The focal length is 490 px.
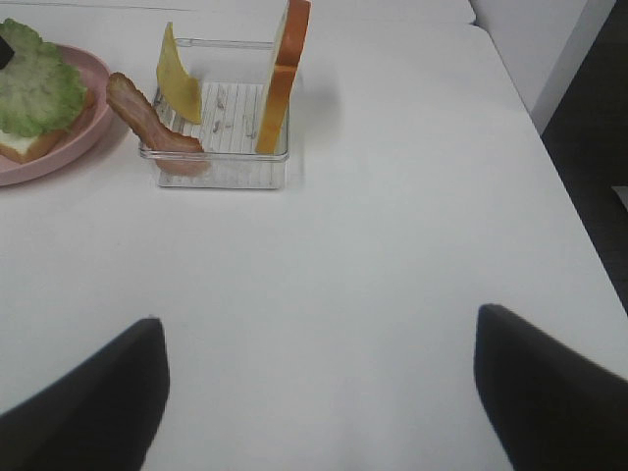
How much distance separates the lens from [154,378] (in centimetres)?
10.9

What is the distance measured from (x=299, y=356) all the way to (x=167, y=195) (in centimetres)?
20.1

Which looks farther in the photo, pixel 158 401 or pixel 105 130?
pixel 105 130

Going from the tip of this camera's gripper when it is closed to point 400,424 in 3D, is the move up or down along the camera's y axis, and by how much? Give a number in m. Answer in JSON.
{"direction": "down", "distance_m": 0.109}

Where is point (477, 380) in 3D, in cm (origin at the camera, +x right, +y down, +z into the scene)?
(3.9, 3.9, 12.0)

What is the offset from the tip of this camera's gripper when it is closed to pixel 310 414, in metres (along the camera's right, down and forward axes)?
(-0.003, 0.103, 0.216)

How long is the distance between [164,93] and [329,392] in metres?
0.32

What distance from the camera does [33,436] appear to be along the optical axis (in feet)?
0.23

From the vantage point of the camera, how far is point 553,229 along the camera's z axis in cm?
45.8

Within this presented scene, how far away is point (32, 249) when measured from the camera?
0.41 metres

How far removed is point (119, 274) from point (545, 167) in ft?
1.39

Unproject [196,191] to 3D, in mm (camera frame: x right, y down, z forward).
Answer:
(-111, -24, 463)

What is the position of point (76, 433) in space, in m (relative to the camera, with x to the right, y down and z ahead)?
(-0.037, 0.034, 0.077)

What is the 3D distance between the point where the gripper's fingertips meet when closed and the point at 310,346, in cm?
25.6

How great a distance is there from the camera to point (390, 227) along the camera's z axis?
17.65 inches

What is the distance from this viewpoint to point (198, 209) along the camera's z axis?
45.0 centimetres

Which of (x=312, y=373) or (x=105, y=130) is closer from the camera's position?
(x=312, y=373)

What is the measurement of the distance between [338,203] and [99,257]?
213mm

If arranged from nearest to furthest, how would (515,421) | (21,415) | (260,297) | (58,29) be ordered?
(21,415), (515,421), (260,297), (58,29)

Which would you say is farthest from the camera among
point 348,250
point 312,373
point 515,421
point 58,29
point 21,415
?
point 58,29

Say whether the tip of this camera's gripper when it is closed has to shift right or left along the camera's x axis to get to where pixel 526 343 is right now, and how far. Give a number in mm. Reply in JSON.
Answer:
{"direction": "right", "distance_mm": 41}

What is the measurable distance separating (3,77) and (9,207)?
12.1cm

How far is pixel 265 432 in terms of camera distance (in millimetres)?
328

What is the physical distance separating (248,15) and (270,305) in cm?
44.8

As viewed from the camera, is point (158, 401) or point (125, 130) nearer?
point (158, 401)

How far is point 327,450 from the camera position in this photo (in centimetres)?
32.2

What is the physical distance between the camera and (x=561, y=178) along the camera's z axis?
51.3 cm
